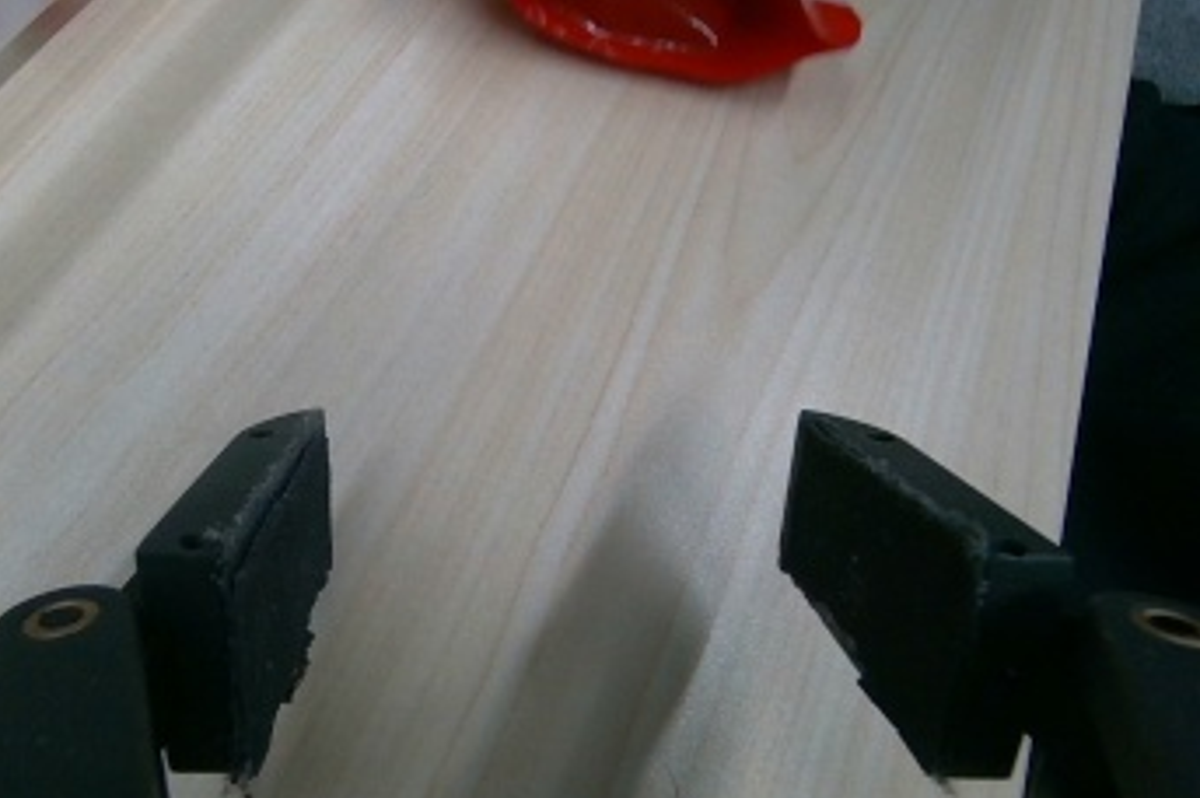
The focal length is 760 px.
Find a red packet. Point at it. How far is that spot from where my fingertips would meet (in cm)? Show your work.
Where the fingertips would meet: at (558, 467), depth ≈ 11.4 cm
Red packet: at (701, 40), depth ≈ 15.3 cm
Ahead = object depth - fingertip depth = 15.3 - 11.4 = 3.9 cm
Right of the fingertips ≈ 3.2 cm
Down from the fingertips ≈ -8.4 cm
Distance = √(ahead² + right² + down²) = √(3.9² + 3.2² + (-8.4)²) = 9.8 cm
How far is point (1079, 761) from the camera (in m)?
0.060
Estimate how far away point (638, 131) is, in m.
0.152
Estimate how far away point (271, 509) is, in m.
0.073
